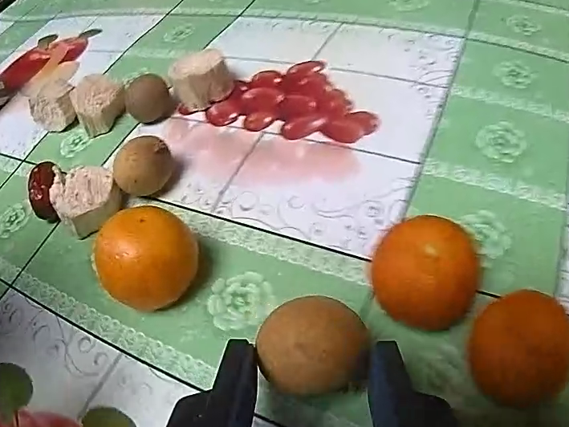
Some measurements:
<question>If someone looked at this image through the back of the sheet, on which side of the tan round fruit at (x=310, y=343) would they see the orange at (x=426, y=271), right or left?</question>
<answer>Left</answer>
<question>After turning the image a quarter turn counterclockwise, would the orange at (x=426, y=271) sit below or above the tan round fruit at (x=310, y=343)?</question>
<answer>Above</answer>
